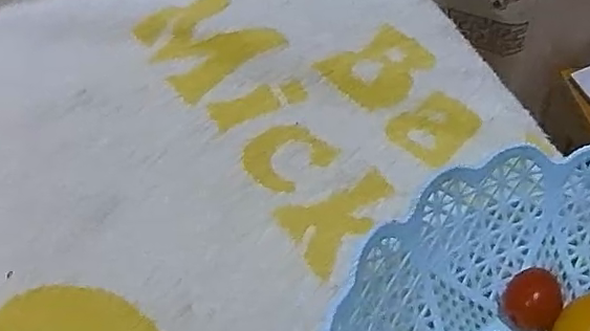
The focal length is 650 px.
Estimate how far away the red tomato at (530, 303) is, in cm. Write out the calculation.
True size ~ 2.9 cm
Opposite edges: (516, 329), (549, 271)
Apparent size = sqrt((549 - 516)**2 + (329 - 271)**2) = 67 px
Depth = focal length * true size / apparent size = 650 * 2.9 / 67 = 28.1 cm
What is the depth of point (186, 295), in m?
0.300
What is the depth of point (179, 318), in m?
0.294
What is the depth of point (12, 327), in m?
0.290
